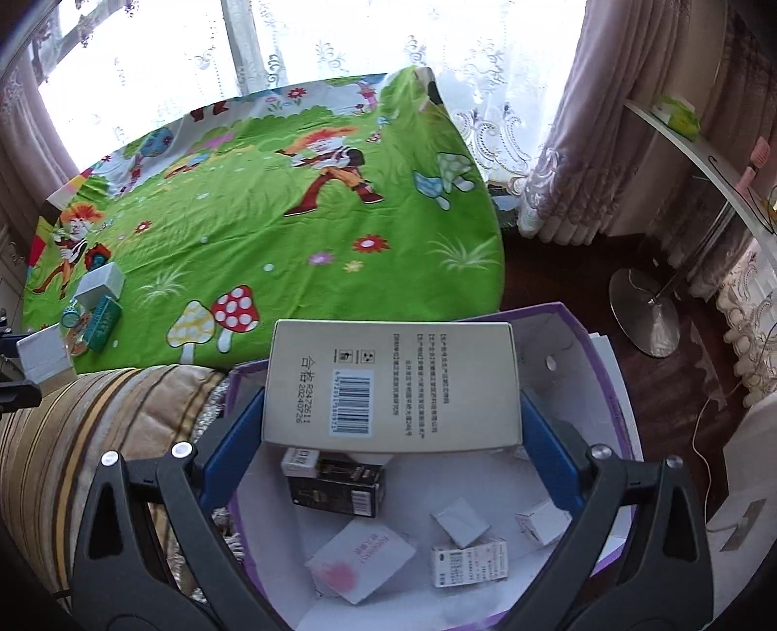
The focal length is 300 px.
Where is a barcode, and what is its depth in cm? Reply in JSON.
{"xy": [351, 403], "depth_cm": 9.9}
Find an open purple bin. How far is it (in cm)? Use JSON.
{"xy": [607, 388], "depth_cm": 19.8}
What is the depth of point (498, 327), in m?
0.11
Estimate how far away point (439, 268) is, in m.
0.27
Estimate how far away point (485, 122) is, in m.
0.75
